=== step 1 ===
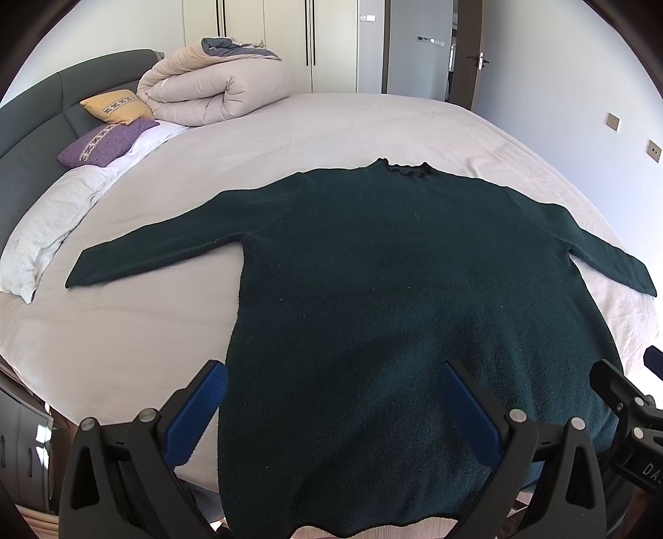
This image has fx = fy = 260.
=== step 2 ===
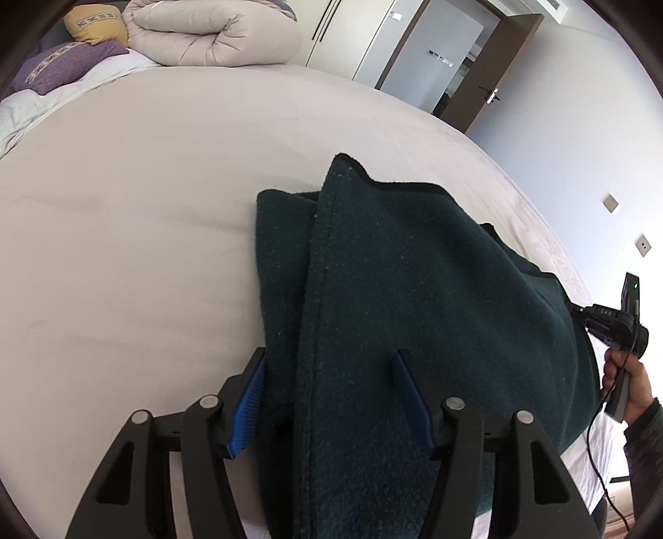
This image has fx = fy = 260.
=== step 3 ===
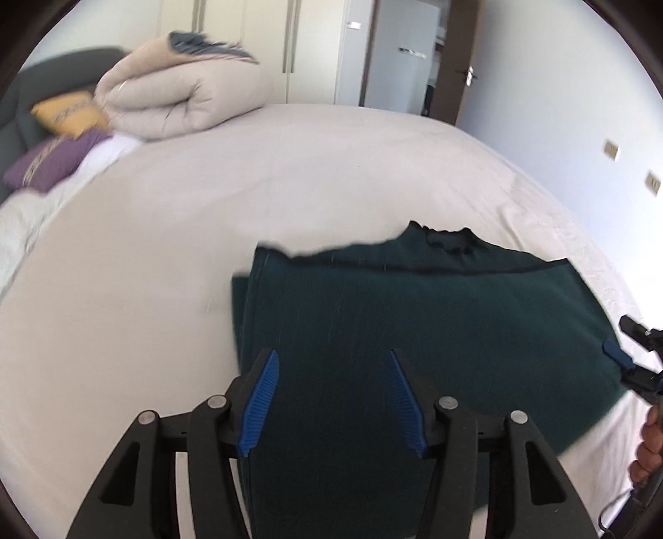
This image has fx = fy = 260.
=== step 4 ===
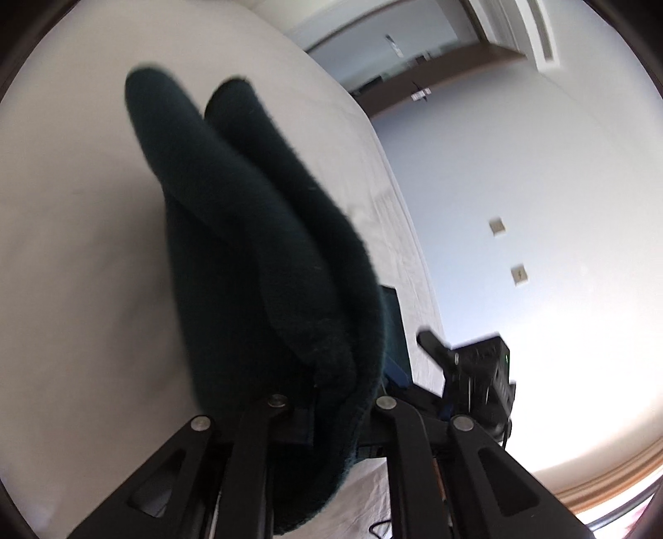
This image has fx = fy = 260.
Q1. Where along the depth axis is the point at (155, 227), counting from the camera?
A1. about 6.2 in

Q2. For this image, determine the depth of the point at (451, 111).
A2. about 59.4 in

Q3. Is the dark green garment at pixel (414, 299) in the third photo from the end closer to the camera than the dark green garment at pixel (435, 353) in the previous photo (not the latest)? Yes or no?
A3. yes

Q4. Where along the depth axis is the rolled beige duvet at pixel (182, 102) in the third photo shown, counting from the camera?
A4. about 24.1 in

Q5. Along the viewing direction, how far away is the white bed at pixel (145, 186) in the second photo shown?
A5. about 5.9 in

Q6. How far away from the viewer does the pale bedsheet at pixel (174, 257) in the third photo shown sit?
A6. about 9.9 in

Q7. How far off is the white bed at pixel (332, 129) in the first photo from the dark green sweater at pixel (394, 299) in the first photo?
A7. about 22.8 in

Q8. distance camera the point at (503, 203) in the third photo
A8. about 17.3 in

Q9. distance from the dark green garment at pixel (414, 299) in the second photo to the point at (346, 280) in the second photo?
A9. about 1.7 in

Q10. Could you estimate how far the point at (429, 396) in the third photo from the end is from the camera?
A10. about 3.0 in

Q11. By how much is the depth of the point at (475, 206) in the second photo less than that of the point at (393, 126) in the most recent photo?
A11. 56.6 in

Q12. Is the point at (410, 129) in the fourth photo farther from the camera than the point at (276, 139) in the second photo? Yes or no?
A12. yes

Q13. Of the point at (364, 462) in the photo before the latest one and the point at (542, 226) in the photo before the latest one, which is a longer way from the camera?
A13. the point at (542, 226) in the photo before the latest one

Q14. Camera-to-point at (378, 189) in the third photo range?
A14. about 15.6 in

